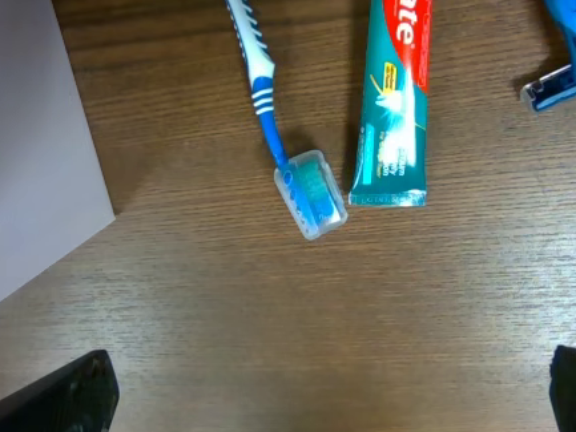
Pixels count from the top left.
Operator: What's nearer the camera in this picture, the point at column 540, row 15 or the point at column 470, row 310?
Robot: point at column 540, row 15
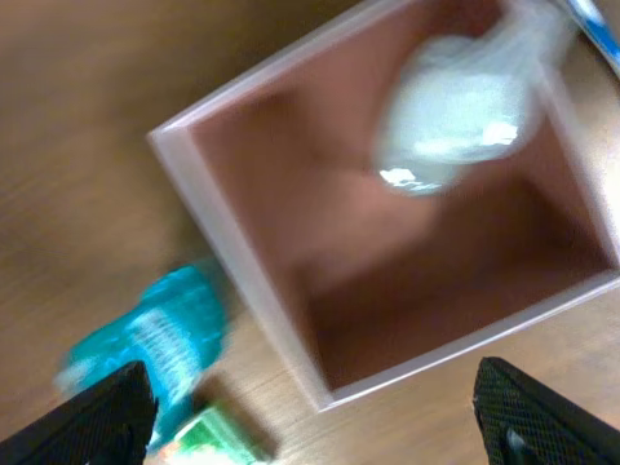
Operator: What's nearer the camera in this picture, the point at column 193, row 222 or the point at column 508, row 317?
Robot: point at column 508, row 317
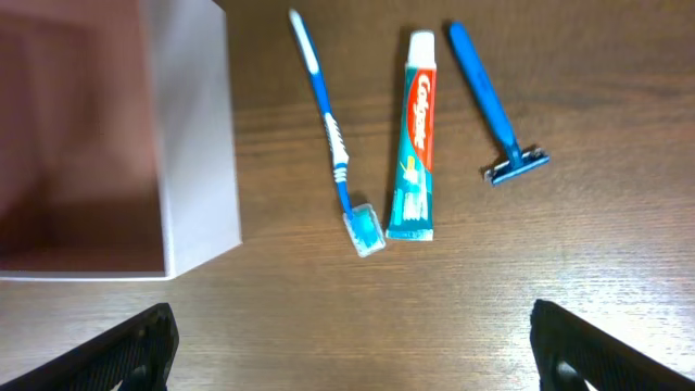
Operator: What's nearer the camera in this picture, the point at column 353, row 347 or the point at column 115, row 363?
Robot: point at column 115, row 363
